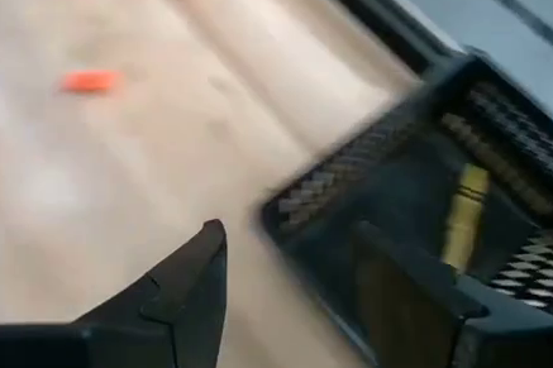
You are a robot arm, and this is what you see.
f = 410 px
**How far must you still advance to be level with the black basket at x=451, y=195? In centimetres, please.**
Close to 12.2 cm.

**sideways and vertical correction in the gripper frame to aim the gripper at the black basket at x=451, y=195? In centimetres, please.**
Move 10.3 cm right and 4.3 cm down.

